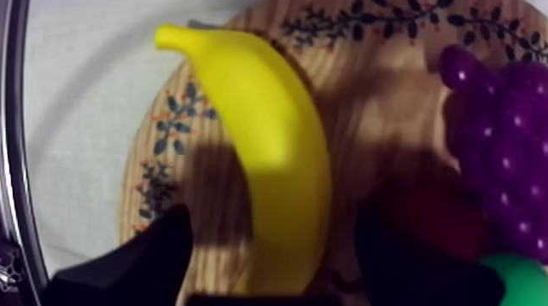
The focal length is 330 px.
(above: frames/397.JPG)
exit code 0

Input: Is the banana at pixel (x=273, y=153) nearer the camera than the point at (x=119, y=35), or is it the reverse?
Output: the banana at pixel (x=273, y=153)
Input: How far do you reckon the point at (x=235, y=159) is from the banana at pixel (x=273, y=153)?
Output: ~4.1 cm
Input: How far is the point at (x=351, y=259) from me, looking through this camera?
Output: ~15.1 cm
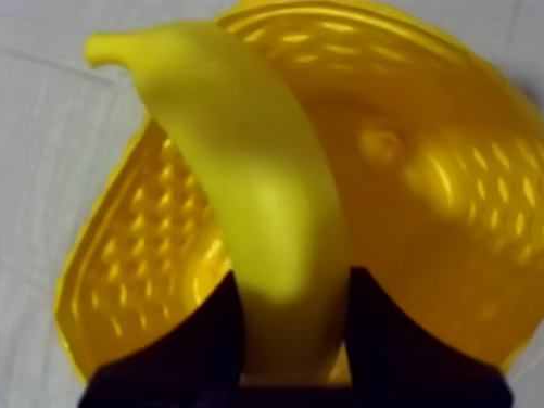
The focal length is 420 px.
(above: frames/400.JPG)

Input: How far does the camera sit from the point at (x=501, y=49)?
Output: ~22.5 cm
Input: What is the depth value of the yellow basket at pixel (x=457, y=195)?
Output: ~21.2 cm
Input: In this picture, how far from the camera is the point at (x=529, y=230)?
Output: ~16.0 cm
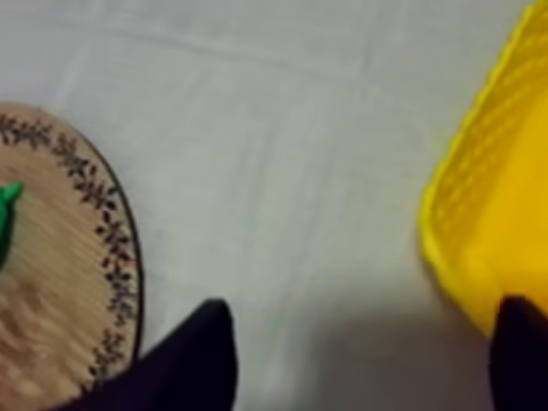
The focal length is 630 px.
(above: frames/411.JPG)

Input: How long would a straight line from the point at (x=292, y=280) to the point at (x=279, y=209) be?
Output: ~4.6 cm
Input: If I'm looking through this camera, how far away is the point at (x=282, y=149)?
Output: ~40.2 cm
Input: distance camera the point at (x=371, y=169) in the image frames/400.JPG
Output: ~23.2 cm
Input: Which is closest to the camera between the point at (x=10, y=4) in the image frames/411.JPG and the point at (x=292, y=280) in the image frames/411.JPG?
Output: the point at (x=292, y=280) in the image frames/411.JPG
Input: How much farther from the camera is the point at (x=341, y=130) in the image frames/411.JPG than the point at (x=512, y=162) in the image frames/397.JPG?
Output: 30.5 cm
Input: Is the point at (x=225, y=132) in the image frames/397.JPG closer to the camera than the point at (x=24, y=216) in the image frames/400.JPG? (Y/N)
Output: Y
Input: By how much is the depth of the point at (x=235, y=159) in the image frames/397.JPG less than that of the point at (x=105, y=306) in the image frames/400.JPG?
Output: 3.6 cm
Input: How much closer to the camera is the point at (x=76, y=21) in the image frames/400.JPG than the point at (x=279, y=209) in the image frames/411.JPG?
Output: 11.8 cm
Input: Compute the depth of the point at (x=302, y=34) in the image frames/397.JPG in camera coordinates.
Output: ~13.4 cm
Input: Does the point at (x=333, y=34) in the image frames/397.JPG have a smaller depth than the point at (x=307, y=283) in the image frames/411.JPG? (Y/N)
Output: Y
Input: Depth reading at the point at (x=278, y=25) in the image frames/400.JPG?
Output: ~15.4 cm
